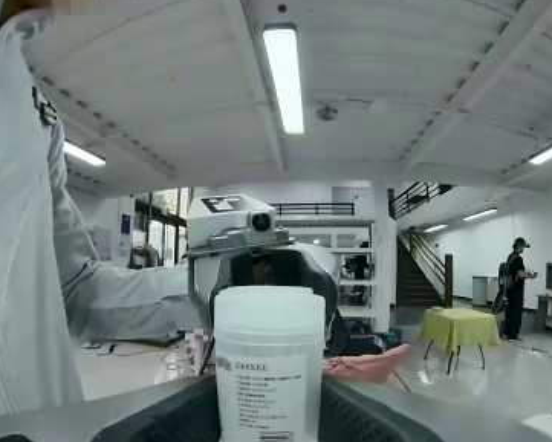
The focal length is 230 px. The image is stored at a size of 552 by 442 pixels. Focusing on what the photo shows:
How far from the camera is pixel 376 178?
373.9cm

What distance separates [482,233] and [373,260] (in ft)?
11.95

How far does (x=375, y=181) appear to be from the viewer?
374.1cm

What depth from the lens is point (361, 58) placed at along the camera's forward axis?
187.5 centimetres

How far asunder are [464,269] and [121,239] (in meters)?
8.53

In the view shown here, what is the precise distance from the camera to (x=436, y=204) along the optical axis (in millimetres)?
5053

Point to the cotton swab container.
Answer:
(268,396)

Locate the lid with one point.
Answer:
(268,311)

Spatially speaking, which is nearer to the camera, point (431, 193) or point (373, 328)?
point (373, 328)

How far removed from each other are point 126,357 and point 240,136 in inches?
139.65

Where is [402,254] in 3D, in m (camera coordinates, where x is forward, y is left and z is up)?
(5.140, -3.056, -0.733)

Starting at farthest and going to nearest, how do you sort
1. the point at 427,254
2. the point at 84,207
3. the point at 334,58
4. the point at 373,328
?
the point at 427,254, the point at 84,207, the point at 373,328, the point at 334,58

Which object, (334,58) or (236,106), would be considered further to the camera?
(236,106)

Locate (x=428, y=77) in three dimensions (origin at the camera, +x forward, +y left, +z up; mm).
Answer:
(1918, -1477, 1457)

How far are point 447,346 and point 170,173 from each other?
16.763 ft

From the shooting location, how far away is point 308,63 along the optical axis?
1.99 m

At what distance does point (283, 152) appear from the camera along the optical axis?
12.179 ft

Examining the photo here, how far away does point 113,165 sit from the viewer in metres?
3.73

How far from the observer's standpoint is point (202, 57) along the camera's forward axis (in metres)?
1.88
